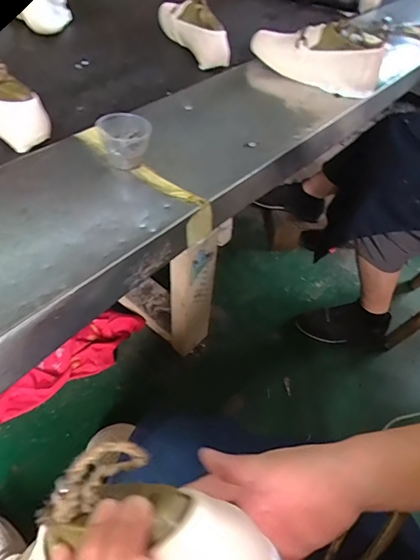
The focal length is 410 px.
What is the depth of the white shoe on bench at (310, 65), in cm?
72.9
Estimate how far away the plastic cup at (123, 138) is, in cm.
53.4
